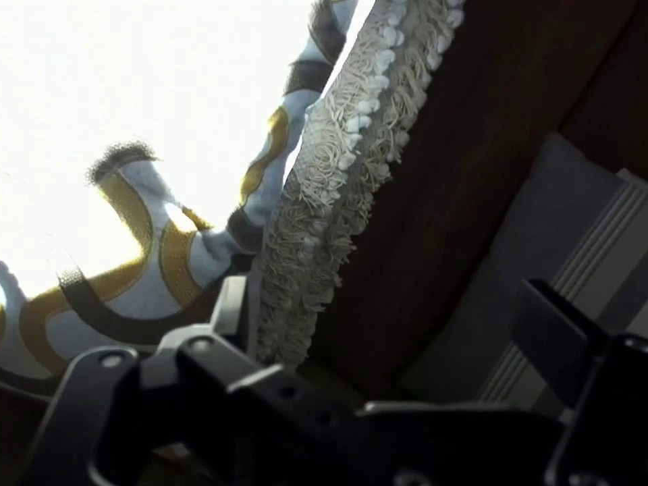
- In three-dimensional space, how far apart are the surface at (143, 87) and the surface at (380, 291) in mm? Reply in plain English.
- The surface at (143, 87) and the surface at (380, 291) are 396 mm apart.
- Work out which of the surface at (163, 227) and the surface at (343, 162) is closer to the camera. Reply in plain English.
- The nearer to the camera, of the surface at (163, 227) and the surface at (343, 162), is the surface at (163, 227).
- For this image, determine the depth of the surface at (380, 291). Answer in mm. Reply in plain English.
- The surface at (380, 291) has a depth from the camera of 629 mm.
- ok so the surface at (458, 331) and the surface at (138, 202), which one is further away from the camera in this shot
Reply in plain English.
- Of the surface at (458, 331) and the surface at (138, 202), the one farther from the camera is the surface at (458, 331).
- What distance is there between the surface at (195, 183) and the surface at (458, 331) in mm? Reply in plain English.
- A straight line from the surface at (195, 183) to the surface at (458, 331) would be 372 mm long.
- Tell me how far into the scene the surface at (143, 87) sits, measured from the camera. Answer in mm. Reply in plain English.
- The surface at (143, 87) appears at a camera distance of 324 mm.
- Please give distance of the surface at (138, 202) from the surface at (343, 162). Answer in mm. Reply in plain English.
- Straight-line distance, the surface at (138, 202) to the surface at (343, 162): 206 mm.
